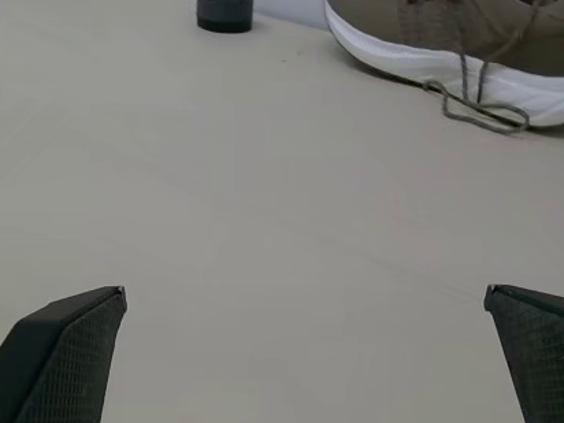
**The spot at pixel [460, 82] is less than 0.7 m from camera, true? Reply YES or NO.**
YES

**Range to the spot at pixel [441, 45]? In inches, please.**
about 19.0 in

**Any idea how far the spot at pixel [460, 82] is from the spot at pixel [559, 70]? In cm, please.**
about 7.6 cm

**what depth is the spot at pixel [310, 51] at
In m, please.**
about 0.586 m

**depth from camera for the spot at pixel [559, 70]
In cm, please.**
about 43.8 cm

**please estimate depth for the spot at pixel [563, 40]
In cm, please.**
about 42.9 cm

